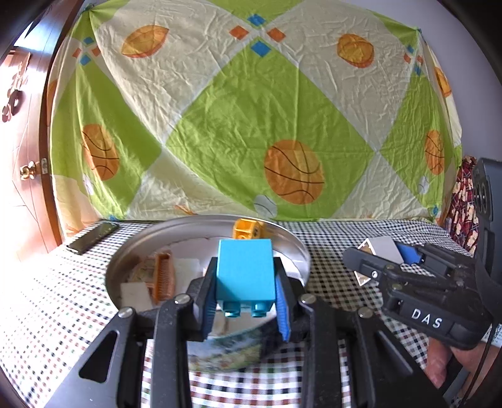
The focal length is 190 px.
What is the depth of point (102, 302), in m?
0.20
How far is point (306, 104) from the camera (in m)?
0.37
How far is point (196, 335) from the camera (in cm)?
6.4
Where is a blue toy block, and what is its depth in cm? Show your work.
Position in the image: (244, 271)
Edge pixels: (216, 278), (274, 278)
Span in pixels = 274 - 216 = 58 px
Real span: about 3.1 cm
Depth = focal length * real span / span in pixels = 190 * 3.1 / 58 = 10.2 cm
